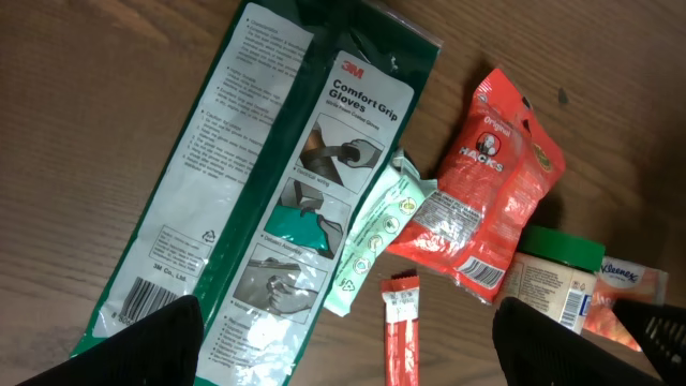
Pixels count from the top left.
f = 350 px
What's the horizontal offset of the red packet at (399, 288) from the tool tip in this view?
My estimate is 4.4 centimetres to the right.

Should the hand be moved left or right to match up with the green-and-white packet at (399, 193)?
Looks like right.

How much reach is still needed along the approach axis to get level with the green-and-white packet at (399, 193)?
Around 15.8 centimetres to go.

Along the approach direction, how far must the gripper still advance to reach the red packet at (399, 288)?
Around 15.0 centimetres forward.

